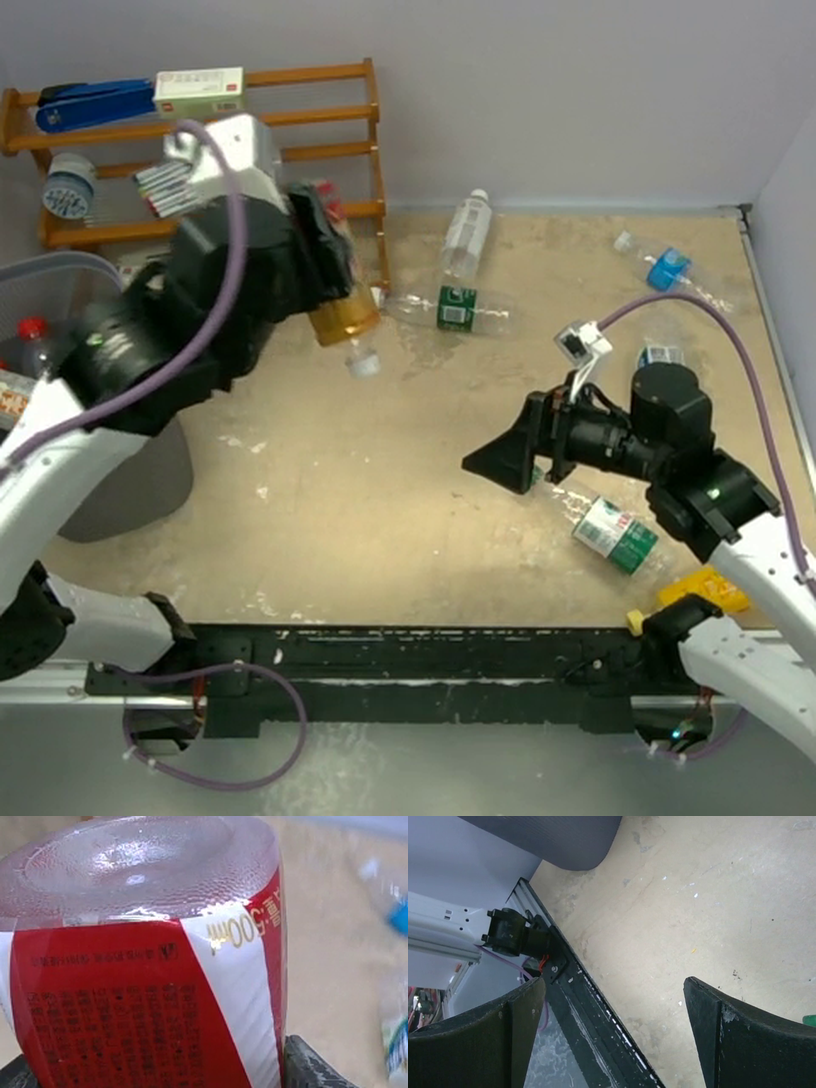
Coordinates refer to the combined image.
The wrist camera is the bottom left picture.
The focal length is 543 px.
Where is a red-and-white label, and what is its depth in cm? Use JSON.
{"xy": [142, 1015], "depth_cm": 9.3}
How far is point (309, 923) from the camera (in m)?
0.738
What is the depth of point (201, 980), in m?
0.090
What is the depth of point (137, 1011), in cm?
9.3
